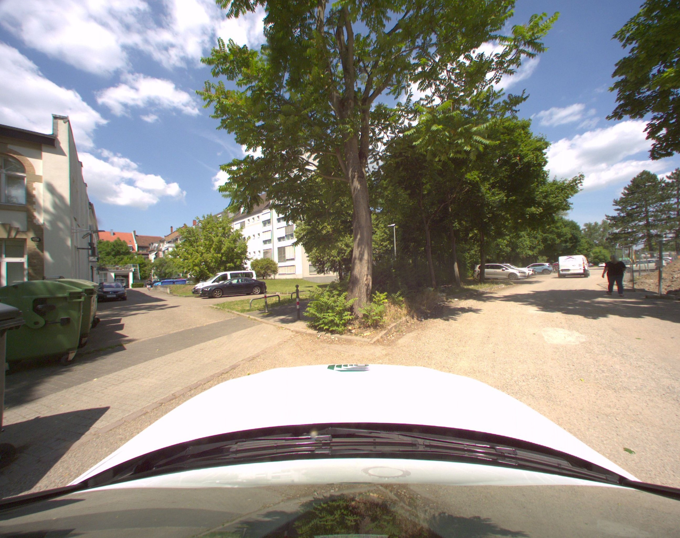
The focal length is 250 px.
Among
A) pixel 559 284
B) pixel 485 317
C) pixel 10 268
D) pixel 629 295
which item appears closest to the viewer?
pixel 485 317

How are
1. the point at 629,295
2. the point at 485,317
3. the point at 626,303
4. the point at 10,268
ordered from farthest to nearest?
the point at 10,268 > the point at 629,295 > the point at 626,303 > the point at 485,317

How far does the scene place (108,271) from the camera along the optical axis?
6204 centimetres

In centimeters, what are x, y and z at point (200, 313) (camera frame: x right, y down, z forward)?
(-557, 175, 979)

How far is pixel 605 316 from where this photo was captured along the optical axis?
6.50 m

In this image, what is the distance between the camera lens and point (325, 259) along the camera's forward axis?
21989 millimetres

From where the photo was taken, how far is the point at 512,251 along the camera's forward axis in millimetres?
32498

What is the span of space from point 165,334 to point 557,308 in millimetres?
11288

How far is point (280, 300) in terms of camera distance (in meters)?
12.3

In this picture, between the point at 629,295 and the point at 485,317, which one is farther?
the point at 629,295

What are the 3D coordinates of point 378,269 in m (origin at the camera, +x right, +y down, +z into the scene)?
(1.11, 0.07, 8.32)

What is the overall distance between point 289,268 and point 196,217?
49.4ft

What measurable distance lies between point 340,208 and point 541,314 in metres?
6.55

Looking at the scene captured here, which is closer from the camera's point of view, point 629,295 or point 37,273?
point 629,295

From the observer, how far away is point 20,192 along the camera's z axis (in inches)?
439

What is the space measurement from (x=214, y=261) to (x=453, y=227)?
2325cm

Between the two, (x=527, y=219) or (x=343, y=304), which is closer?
(x=343, y=304)

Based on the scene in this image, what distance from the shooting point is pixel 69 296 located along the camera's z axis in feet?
14.3

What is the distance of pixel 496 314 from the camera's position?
7356 millimetres

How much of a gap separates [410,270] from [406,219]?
7.76ft

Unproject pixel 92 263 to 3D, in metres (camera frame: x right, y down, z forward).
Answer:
(-22.91, -0.40, 23.11)

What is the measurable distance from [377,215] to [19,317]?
315 inches

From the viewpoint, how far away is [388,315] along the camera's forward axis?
20.0ft
